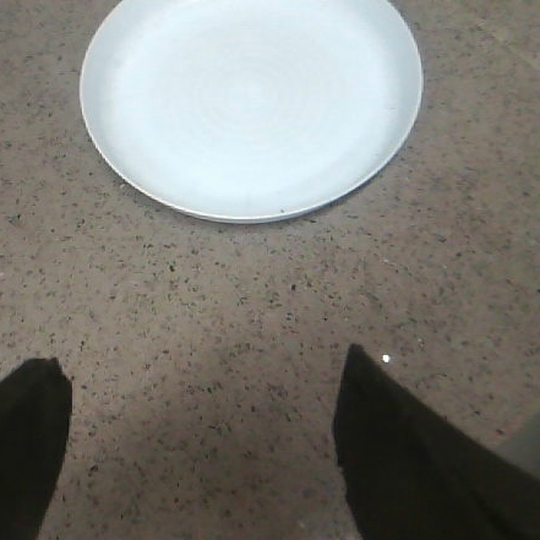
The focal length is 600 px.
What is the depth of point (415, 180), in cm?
31.6
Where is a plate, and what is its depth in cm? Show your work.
Position in the image: (241, 110)
Opposite edges: (82, 111), (418, 111)
Span in pixels = 418 − 82 = 336 px
Actual span ≈ 17.7 cm
Distance = focal length × actual span ÷ span in pixels = 600 × 17.7 ÷ 336 = 31.6 cm
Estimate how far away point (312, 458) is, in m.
0.26
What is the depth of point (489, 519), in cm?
6.9
